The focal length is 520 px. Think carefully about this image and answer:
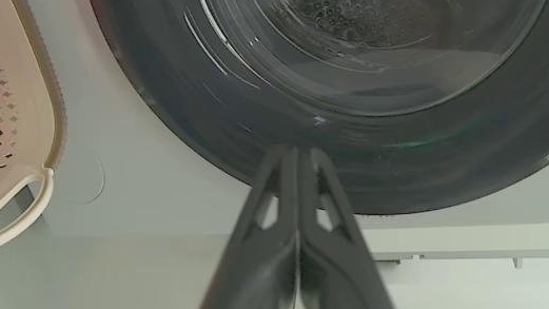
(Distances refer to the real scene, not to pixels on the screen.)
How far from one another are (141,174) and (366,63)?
27.2cm

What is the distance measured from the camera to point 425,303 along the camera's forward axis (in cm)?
351.9

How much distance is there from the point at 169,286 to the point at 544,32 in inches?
35.74

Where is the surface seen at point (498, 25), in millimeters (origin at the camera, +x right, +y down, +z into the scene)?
(201, -114, 441)

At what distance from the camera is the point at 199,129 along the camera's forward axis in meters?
0.49

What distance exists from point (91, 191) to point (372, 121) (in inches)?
12.94

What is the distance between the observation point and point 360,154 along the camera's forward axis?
0.49 meters

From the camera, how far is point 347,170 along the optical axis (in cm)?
49.6

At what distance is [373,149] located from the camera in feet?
1.61

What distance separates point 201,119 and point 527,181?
0.33 meters

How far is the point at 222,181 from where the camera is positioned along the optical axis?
0.57m

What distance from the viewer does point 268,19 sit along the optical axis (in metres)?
0.50

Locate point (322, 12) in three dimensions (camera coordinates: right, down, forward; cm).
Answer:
(4.8, -13.9, 49.5)

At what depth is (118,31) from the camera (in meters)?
0.45

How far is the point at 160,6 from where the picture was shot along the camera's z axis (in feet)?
1.47

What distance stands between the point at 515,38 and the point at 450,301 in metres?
3.34

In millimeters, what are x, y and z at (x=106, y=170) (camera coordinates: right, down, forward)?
(-182, 17, 585)
